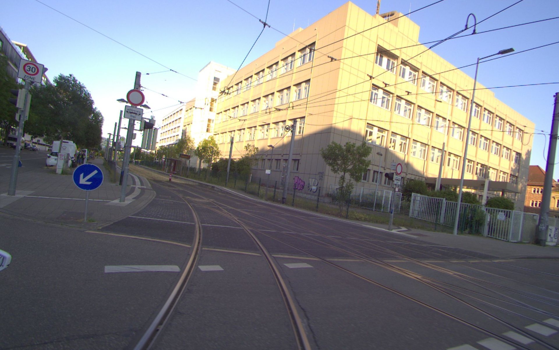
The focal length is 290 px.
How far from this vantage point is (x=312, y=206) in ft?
74.7

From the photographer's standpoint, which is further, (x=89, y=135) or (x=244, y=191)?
(x=89, y=135)

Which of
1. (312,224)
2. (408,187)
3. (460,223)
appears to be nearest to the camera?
(312,224)

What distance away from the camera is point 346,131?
108 feet

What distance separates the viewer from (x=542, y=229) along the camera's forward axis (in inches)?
748

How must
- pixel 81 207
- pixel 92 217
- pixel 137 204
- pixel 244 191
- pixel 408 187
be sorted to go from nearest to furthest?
pixel 92 217
pixel 81 207
pixel 137 204
pixel 244 191
pixel 408 187

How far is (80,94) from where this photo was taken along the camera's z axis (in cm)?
2338

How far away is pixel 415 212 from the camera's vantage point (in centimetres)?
2378

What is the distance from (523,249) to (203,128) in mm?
59573

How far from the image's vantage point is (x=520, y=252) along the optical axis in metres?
13.7

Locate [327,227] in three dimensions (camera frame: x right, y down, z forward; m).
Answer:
(2.12, 1.95, 13.21)

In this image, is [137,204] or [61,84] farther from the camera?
[61,84]

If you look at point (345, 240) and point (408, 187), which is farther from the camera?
point (408, 187)

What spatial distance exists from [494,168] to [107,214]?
6375 cm

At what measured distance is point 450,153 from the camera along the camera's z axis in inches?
1771

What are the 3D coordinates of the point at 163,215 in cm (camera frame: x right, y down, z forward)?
(-386, 102, 944)

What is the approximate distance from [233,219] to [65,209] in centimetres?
527

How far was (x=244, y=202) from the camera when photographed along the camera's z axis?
20892mm

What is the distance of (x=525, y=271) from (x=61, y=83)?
100 feet

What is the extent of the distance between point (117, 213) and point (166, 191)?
11.9 metres

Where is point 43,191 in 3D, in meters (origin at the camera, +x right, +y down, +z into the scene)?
(-9.60, 0.33, 11.64)

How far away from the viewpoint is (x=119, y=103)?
17143mm

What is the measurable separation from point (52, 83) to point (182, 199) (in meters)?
17.6
